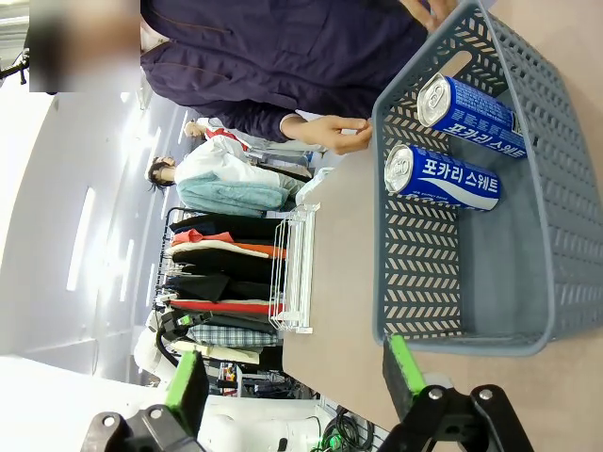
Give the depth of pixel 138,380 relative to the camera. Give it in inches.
About 170.9 inches
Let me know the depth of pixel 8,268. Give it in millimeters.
About 2093 millimeters
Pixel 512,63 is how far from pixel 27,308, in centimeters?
About 353.8 centimeters
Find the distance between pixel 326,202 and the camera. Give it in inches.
About 40.0 inches
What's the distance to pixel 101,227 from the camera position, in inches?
About 143.8 inches
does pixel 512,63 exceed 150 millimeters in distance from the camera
Yes
